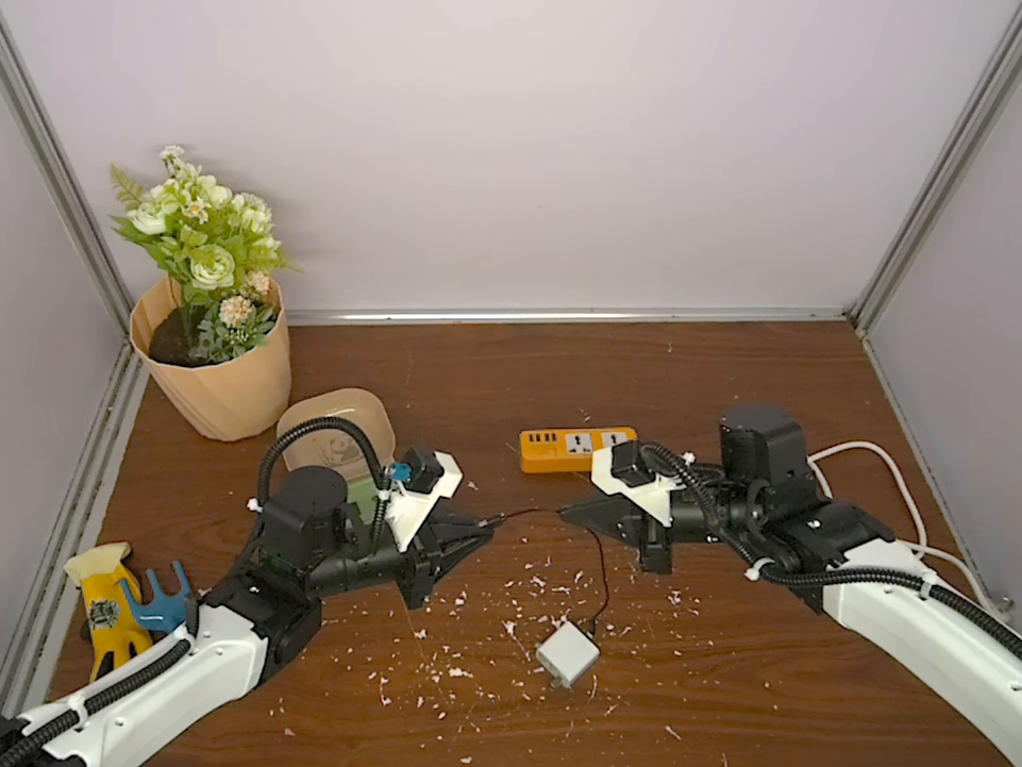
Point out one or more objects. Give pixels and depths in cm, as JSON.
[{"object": "white USB charger adapter", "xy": [568, 654], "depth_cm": 86.6}, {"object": "artificial green white flowers", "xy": [220, 251], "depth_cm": 92.7}, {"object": "peach flower pot", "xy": [246, 398], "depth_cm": 98.8}]
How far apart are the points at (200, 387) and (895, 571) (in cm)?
76.9
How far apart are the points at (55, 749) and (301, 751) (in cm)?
43.3
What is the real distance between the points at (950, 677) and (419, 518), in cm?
40.5
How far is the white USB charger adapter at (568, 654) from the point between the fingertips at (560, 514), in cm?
21.1
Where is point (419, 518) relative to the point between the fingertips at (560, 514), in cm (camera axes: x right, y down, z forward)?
-13.5, -0.7, -6.4
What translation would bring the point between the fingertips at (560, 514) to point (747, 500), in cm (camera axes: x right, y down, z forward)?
13.6, -3.1, -12.0
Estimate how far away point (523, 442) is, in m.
1.051
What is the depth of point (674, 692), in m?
0.864
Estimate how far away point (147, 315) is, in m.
1.034
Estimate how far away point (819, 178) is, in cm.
107.1
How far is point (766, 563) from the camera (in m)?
0.603
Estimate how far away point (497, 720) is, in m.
0.844
